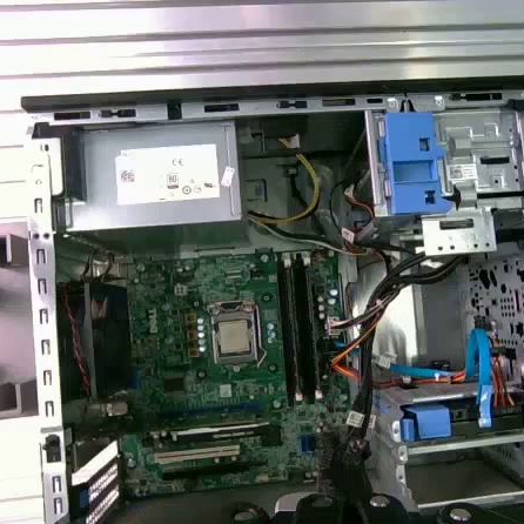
If an outpainting tool extended the scene outward past the CPU socket, away from the white tag near (355, 420), which border would grow, left or right?
[a] left
[b] right
Answer: [a]
Select true or false: the CPU socket is to the left of the white tag near (355, 420).
[a] true
[b] false
Answer: [a]
Pushing a blind up over this picture from the bottom, which disappears first: the CPU socket or the white tag near (355, 420)?
[a] the CPU socket
[b] the white tag
Answer: [b]
